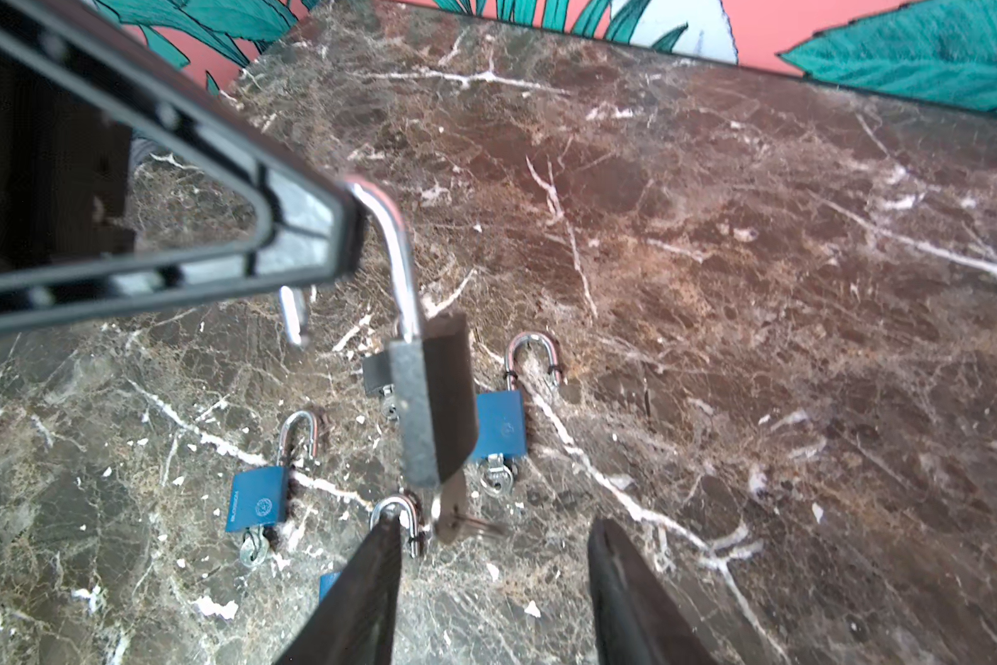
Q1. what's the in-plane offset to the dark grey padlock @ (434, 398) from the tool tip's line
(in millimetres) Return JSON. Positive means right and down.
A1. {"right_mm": -10, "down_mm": -36}

